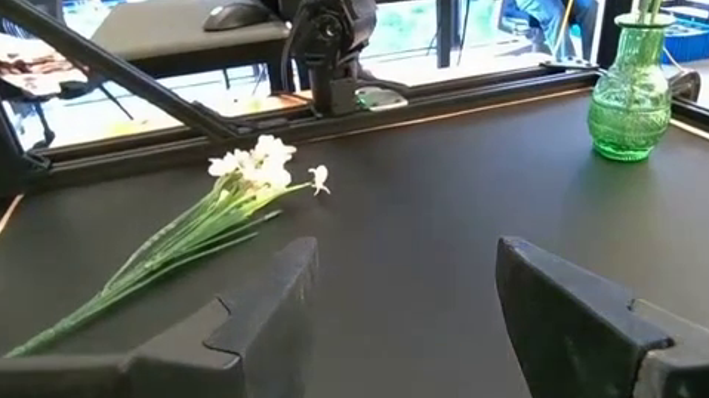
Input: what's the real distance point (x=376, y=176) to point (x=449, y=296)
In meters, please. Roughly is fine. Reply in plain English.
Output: The Euclidean distance from point (x=376, y=176) to point (x=449, y=296) measures 0.18 meters.
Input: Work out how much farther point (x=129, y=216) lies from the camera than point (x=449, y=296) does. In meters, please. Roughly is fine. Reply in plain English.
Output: The difference in camera distance, point (x=129, y=216) minus point (x=449, y=296), is 0.12 meters.
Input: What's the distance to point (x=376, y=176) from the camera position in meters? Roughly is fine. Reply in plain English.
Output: Point (x=376, y=176) lies at roughly 0.47 meters from the camera.
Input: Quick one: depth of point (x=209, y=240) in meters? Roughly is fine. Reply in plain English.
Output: The image puts point (x=209, y=240) at a depth of 0.40 meters.
